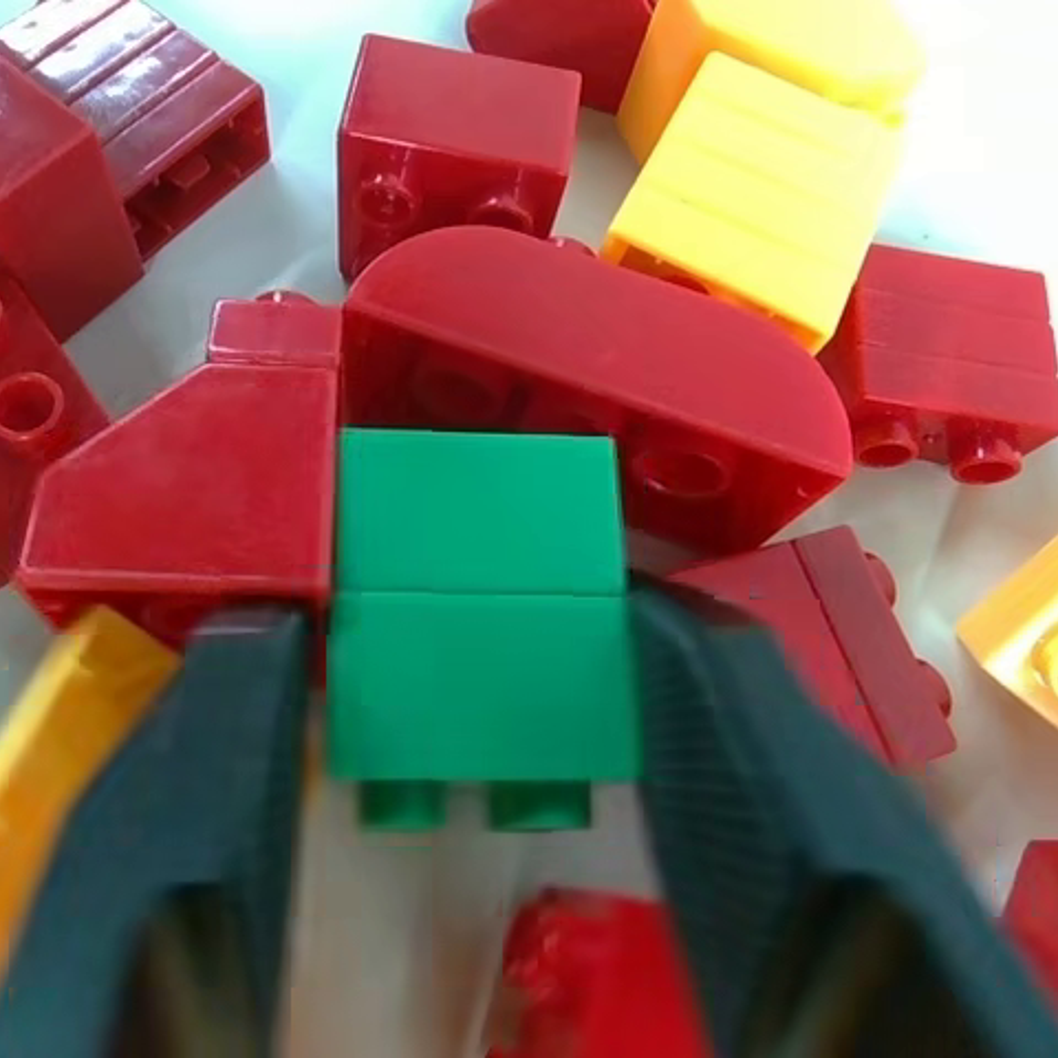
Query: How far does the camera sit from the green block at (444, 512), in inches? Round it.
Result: The green block at (444, 512) sits about 4 inches away.
